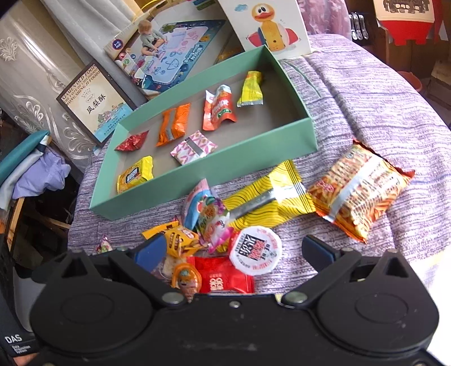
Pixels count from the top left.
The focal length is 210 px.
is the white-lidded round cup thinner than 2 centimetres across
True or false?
False.

